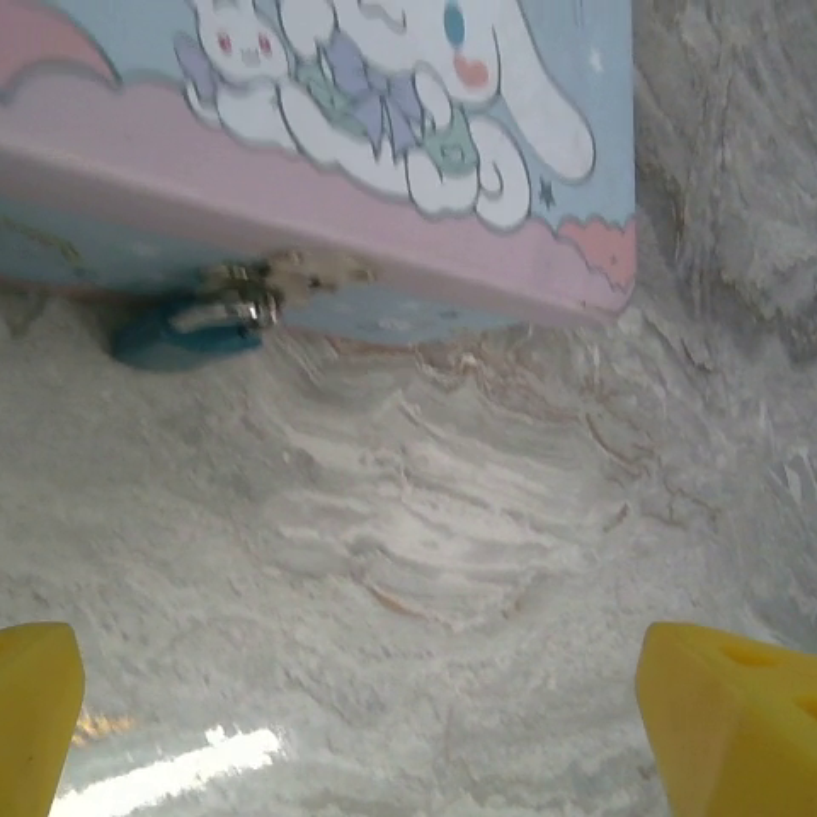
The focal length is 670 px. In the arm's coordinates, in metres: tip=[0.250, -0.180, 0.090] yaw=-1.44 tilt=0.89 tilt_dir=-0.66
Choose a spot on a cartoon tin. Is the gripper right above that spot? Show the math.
Cartoon tin: at (305, 104)
Where the gripper would land: (133, 597)
Error right in the image ~ -0.010 m (measured parallel to the ground, though from here the point appears right of the landing spot)
Error up in the image ~ 0.079 m
Image right, in the arm's axes = (cos(yaw), sin(yaw)) = (cos(-1.44), sin(-1.44)) = (0.130, -0.991)
Image up, in the arm's axes = (-sin(yaw), cos(yaw)) = (0.991, 0.130)
Move = error right * image right + error up * image up = -0.010 * (0.130, -0.991) + 0.079 * (0.991, 0.130) = (0.077, 0.020) m
Goal = tip + move = (0.250, -0.180) + (0.077, 0.020) = (0.327, -0.160) m
Length of the move = sqrt(0.077**2 + 0.020**2) = 0.080 m
Lined up (within 0.02 m)? 0.080 >= 0.02, so no
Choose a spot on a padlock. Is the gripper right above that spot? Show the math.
Padlock: at (184, 329)
Where the gripper would land: (133, 597)
Error right in the image ~ -0.005 m (measured parallel to the ground, though from here the point appears right of the landing spot)
Error up in the image ~ 0.056 m
Image right, in the arm's axes = (cos(yaw), sin(yaw)) = (cos(-1.44), sin(-1.44)) = (0.130, -0.991)
Image up, in the arm's axes = (-sin(yaw), cos(yaw)) = (0.991, 0.130)
Move = error right * image right + error up * image up = -0.005 * (0.130, -0.991) + 0.056 * (0.991, 0.130) = (0.055, 0.012) m
Goal = tip + move = (0.250, -0.180) + (0.055, 0.012) = (0.305, -0.168) m
Length of the move = sqrt(0.055**2 + 0.012**2) = 0.056 m
Lined up (within 0.02 m)? 0.056 >= 0.02, so no
